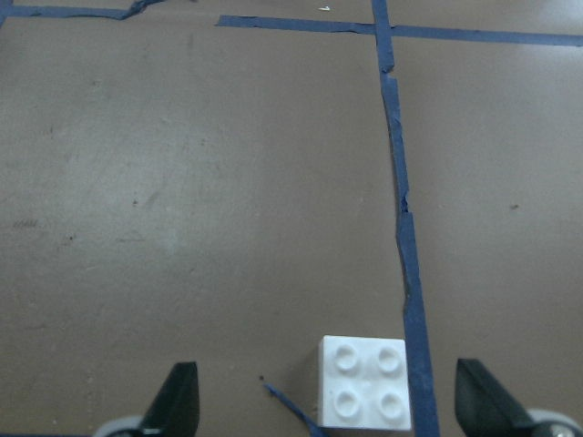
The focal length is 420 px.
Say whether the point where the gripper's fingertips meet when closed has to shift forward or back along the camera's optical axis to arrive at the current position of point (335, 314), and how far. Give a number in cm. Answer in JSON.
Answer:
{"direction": "forward", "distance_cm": 3.0}

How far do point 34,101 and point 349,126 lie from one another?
17.6 centimetres

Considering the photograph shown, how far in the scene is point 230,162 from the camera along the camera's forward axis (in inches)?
8.78

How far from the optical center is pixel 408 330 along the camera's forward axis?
189mm

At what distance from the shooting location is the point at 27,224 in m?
0.202

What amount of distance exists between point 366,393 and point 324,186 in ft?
0.341

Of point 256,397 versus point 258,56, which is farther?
point 258,56

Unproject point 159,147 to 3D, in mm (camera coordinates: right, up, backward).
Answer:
(-71, 38, -225)

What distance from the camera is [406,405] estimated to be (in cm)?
15.4

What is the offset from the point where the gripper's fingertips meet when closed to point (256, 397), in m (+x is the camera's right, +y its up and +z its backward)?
(-0.027, -0.016, -0.013)

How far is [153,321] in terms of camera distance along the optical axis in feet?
0.606

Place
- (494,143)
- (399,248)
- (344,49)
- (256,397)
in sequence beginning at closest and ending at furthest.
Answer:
1. (256,397)
2. (399,248)
3. (494,143)
4. (344,49)

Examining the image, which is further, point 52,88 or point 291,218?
point 52,88

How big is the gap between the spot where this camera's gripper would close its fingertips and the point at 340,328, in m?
0.030

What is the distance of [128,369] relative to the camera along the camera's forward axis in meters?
0.176

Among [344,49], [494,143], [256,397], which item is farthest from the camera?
[344,49]

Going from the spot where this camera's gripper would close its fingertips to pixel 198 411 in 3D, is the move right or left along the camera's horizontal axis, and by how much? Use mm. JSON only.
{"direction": "left", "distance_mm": 45}

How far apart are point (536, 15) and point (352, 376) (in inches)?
10.98

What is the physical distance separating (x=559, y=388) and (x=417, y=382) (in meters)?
0.062

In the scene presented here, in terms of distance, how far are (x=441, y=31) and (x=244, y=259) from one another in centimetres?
20.0

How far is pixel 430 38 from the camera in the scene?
0.272 m

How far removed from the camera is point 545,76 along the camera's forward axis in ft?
0.862

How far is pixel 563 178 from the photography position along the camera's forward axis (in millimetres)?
229

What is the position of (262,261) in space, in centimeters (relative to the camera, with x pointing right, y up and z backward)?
(-1.4, -2.0, -19.9)

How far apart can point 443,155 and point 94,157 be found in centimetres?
18.6

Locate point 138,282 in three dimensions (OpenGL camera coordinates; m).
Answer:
(-0.070, -0.029, -0.192)

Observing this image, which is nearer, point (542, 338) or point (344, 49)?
point (542, 338)
